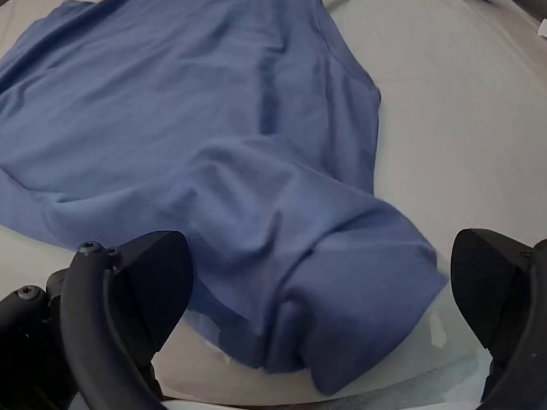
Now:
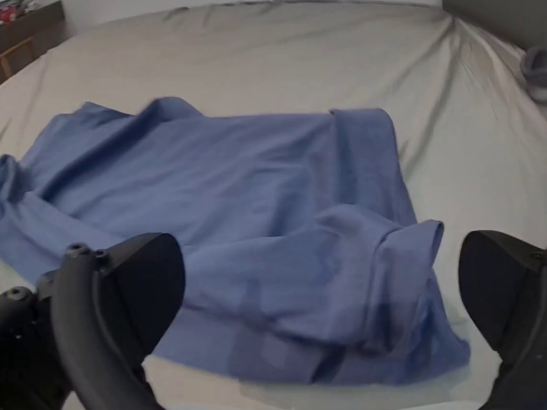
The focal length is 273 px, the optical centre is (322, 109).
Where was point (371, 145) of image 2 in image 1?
out of view
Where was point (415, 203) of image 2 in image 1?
[334, 23]
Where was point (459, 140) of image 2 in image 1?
[378, 0]
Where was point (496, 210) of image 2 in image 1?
[403, 33]
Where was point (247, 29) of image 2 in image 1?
out of view
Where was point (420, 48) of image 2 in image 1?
out of view
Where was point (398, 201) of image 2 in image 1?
[318, 13]
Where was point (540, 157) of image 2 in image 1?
[450, 16]
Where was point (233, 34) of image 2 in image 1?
out of view
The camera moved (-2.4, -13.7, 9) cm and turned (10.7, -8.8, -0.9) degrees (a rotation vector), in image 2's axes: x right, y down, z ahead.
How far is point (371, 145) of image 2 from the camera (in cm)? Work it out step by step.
Match in image 1: out of view, so can't triangulate
Estimated depth ≈ 28.0 cm
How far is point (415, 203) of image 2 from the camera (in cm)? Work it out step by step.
Match in image 1: (334, 23)
Lens distortion: too large to triangulate
Estimated depth ≈ 25.2 cm
